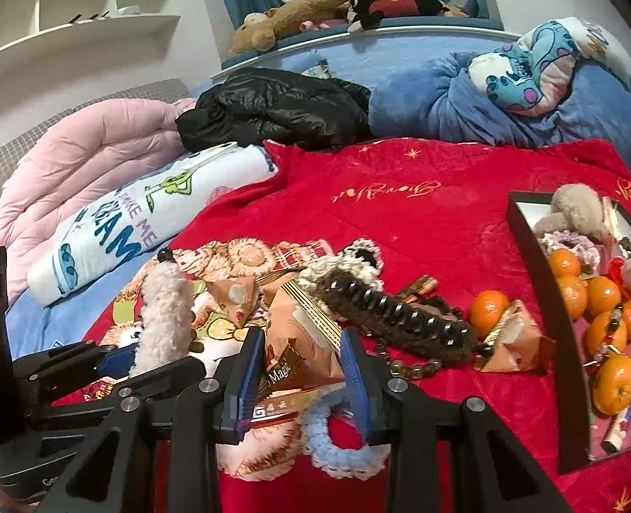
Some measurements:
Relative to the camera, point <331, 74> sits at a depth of 41.6 inches.
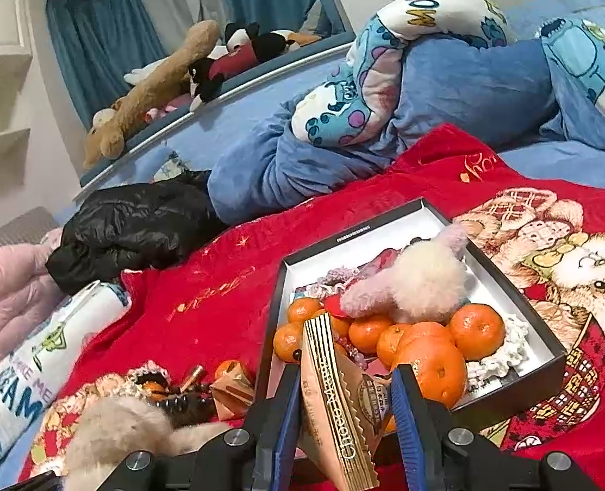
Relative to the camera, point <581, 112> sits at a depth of 16.2 inches.
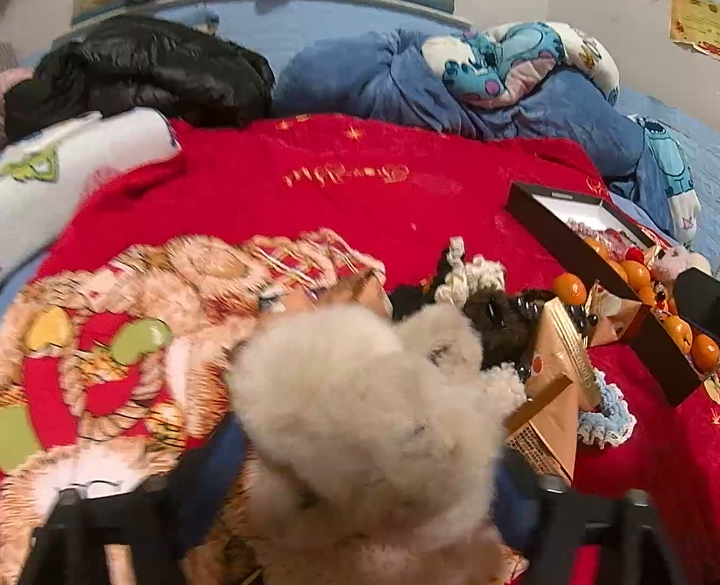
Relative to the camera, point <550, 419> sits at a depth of 4.4 inches.
